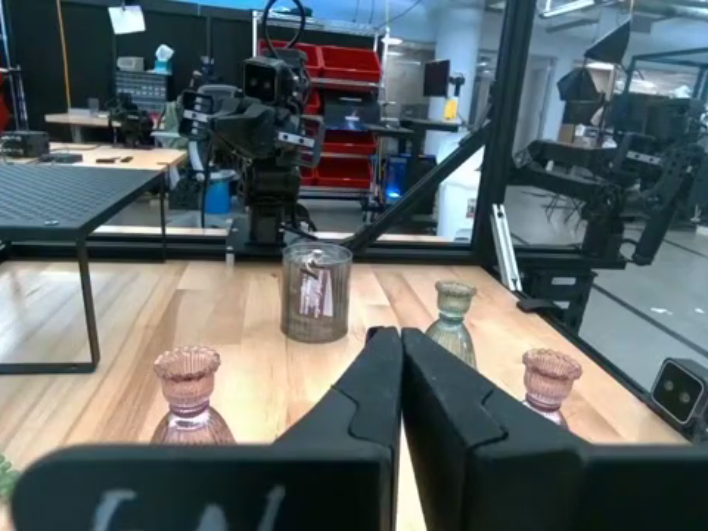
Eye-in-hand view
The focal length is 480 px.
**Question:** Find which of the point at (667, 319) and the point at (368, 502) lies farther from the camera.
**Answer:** The point at (667, 319) is deeper.

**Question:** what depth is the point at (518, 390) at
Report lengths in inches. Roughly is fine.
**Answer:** Looks like 18 inches.

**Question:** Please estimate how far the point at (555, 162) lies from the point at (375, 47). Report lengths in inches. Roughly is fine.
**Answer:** I'd say 134 inches.

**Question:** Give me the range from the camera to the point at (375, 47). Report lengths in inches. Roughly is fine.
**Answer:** 156 inches, roughly.

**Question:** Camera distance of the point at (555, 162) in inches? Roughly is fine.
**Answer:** That's 38 inches.

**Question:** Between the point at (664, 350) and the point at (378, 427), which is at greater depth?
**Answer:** The more distant is the point at (664, 350).

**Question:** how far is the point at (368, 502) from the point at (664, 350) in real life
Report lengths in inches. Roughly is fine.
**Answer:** About 115 inches apart.

